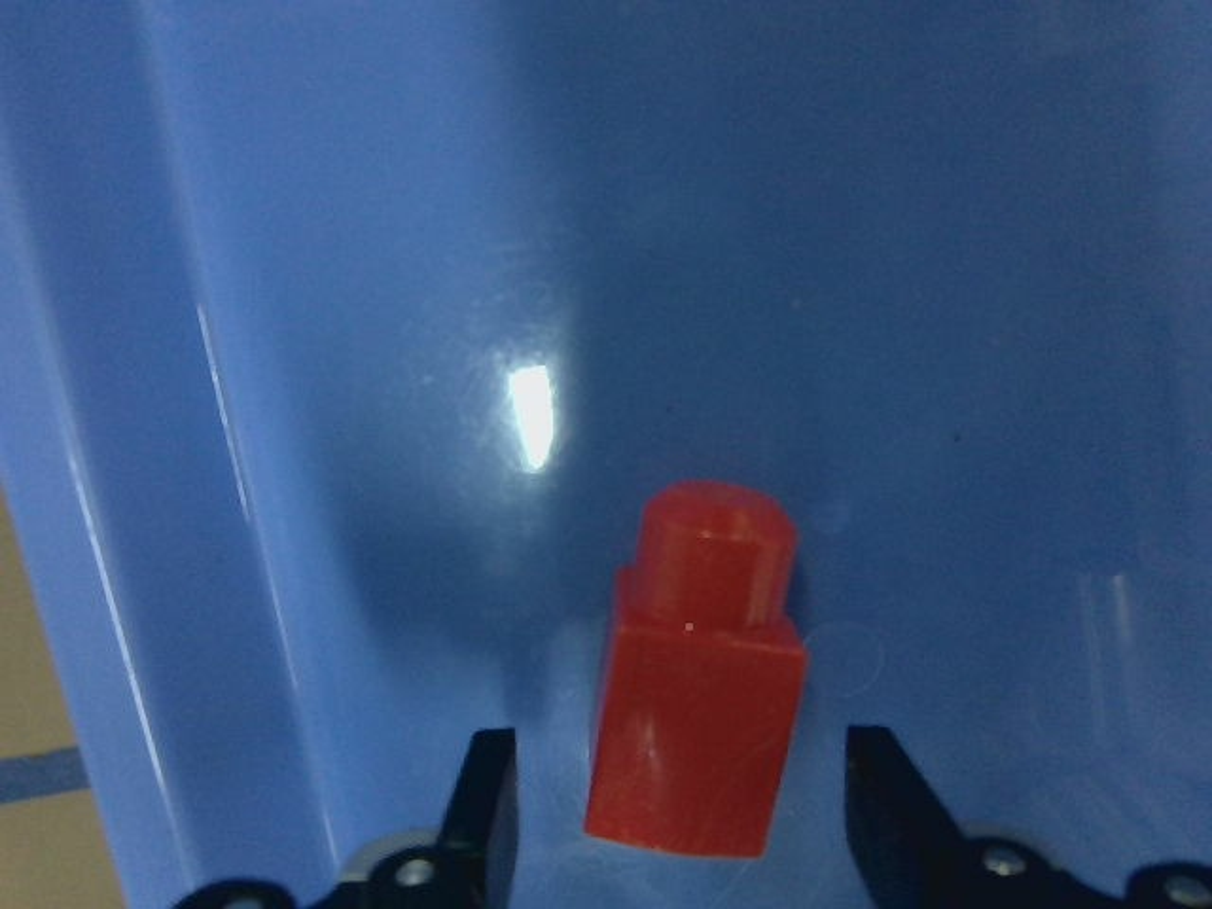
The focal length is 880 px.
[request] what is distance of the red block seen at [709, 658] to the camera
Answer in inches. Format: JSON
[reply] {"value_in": 5.6}
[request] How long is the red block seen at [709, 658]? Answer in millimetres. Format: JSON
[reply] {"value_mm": 63}
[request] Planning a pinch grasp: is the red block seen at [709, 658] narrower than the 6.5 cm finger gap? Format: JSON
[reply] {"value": true}
